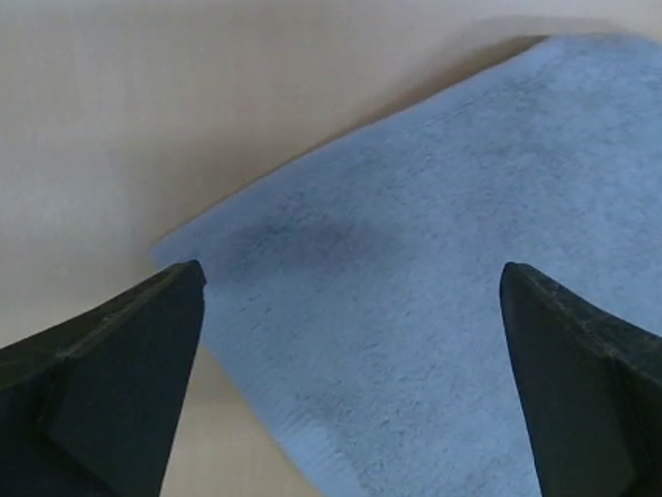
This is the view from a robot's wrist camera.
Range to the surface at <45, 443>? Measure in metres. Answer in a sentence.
The distance from the camera to the surface at <45, 443> is 0.084 m.
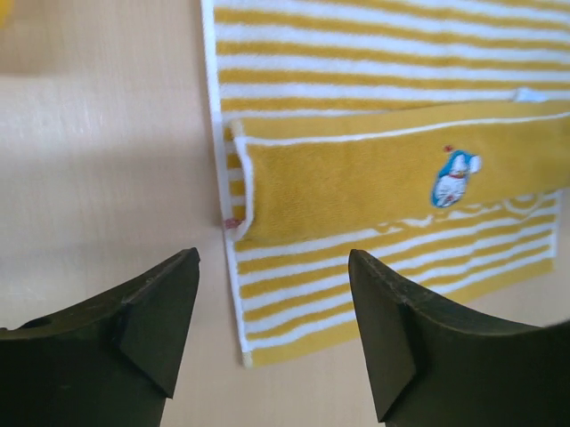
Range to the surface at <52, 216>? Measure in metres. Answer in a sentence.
The distance from the camera to the surface at <52, 216> is 0.184 m.
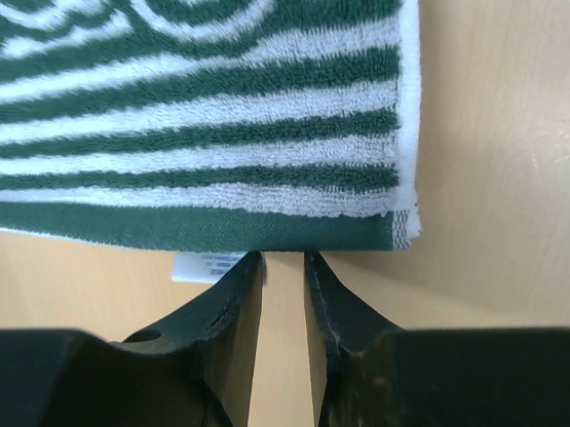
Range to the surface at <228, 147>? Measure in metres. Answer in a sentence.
The distance from the camera to the surface at <228, 147> is 0.149 m.
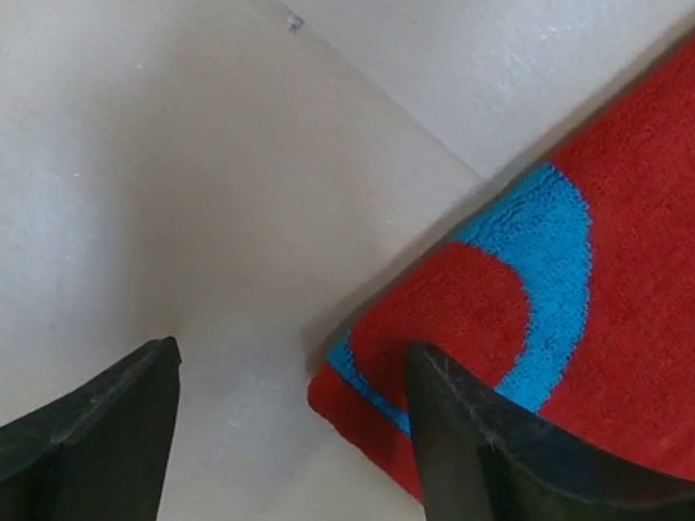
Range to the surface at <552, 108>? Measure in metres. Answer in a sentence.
The distance from the camera to the surface at <552, 108> is 0.151 m.
